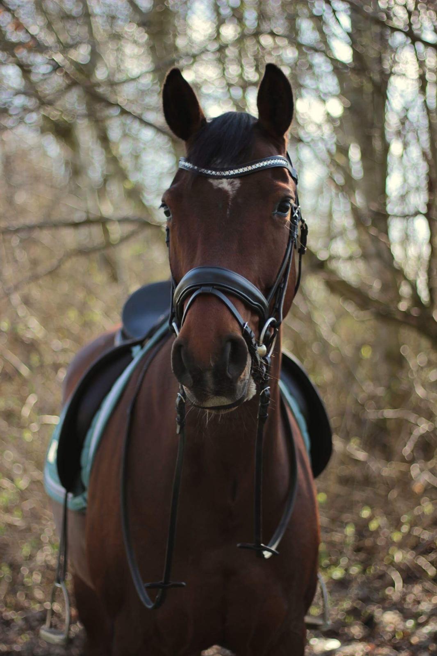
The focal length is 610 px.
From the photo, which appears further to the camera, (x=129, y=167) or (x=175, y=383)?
(x=129, y=167)

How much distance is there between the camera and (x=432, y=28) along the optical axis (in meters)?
3.90

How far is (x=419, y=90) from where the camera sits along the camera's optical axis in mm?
4246

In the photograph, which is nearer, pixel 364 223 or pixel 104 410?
pixel 104 410

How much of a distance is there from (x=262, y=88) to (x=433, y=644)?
3.33 meters

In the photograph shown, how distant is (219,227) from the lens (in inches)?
70.2

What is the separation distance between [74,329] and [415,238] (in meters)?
3.60

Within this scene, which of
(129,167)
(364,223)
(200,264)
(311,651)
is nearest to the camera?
(200,264)

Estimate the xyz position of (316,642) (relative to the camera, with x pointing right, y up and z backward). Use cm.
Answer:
(62, -198, -383)

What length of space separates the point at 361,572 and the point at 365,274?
300cm

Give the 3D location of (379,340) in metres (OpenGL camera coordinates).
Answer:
(1.61, -0.12, -6.09)

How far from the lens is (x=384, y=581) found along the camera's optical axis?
14.6ft

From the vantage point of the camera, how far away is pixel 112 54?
7586 millimetres

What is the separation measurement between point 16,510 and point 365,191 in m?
4.20

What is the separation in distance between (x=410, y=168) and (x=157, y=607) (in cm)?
417

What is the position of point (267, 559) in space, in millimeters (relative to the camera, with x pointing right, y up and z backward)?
(177, -844, -2215)

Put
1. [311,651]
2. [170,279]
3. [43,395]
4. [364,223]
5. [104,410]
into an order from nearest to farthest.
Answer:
[170,279], [104,410], [311,651], [364,223], [43,395]

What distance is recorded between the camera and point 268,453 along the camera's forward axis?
2.21 metres

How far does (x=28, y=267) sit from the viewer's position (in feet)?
23.7

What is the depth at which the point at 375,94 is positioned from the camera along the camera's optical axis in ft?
16.1

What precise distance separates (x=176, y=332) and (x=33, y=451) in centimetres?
421

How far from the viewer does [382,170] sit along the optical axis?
5.28 m
